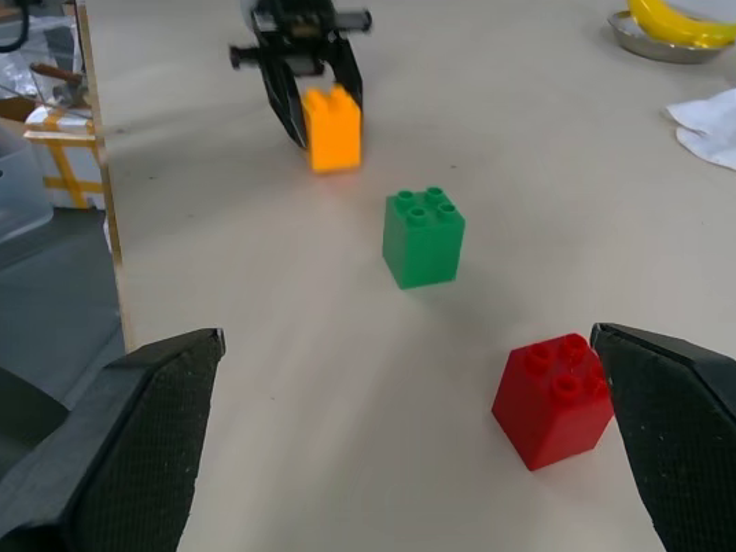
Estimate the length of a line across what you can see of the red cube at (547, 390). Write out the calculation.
Actual size ≈ 4.6 cm
Edges: (531, 344), (572, 457)
Size in the image = √((572 − 531)² + (457 − 344)²) = 120 px
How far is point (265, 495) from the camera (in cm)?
19.1
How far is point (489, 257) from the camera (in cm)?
30.4
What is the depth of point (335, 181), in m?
0.354
